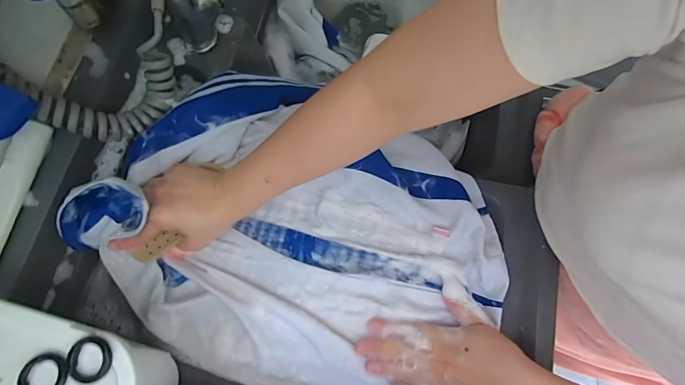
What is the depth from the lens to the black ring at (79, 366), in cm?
28.5
